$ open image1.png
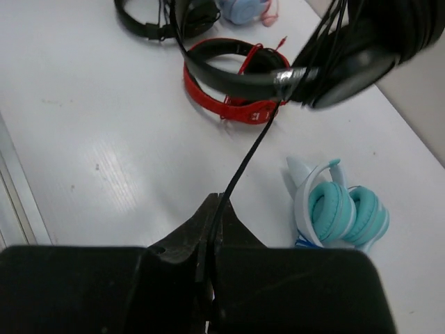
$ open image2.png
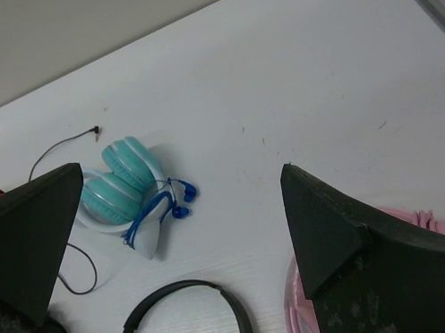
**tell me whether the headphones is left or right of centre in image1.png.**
right

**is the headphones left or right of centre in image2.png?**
left

